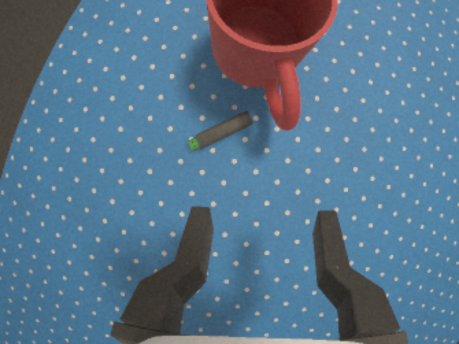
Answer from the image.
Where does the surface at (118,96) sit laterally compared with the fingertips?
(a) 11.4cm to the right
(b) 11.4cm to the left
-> b
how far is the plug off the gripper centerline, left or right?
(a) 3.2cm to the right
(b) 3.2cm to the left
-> b
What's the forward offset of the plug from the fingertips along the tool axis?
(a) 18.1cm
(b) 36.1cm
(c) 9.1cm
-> c
